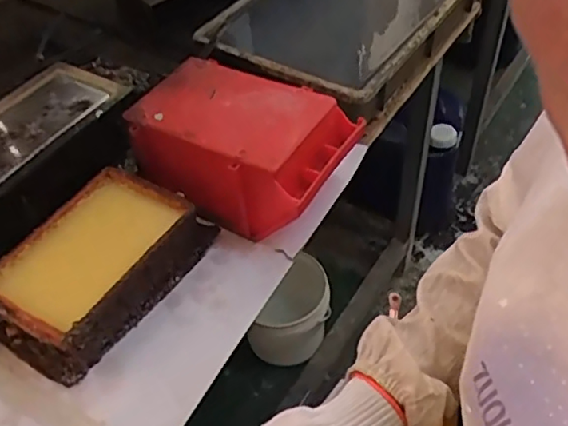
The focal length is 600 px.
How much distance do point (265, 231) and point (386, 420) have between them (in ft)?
0.985

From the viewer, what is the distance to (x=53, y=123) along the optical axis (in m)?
0.733

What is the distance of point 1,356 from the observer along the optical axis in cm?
59.1

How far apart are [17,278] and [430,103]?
3.034 feet

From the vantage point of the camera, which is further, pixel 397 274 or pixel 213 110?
pixel 397 274

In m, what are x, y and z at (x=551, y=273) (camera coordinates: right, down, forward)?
(0.127, 0.029, 0.286)

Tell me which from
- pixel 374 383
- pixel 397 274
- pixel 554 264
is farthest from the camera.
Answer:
pixel 397 274

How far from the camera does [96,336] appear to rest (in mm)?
563

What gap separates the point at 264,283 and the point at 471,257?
25.1 cm

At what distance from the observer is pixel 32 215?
702mm

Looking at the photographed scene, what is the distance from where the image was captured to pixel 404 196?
4.731 feet

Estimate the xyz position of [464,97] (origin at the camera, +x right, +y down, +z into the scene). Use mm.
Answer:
(476, -304, 1589)

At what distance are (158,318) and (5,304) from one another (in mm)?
147

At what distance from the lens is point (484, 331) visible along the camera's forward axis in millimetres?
310

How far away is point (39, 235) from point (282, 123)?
0.286m

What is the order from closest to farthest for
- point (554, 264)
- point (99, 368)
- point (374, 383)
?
point (554, 264) < point (374, 383) < point (99, 368)

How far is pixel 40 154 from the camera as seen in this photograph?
69.0 centimetres

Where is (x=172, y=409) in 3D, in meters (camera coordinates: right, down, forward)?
(-0.104, 0.184, 0.553)

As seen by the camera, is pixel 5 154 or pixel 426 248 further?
pixel 426 248

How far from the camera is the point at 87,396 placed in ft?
1.827

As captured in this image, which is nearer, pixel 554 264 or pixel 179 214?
pixel 554 264

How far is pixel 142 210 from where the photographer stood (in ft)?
2.131

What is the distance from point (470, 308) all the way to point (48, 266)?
421 millimetres
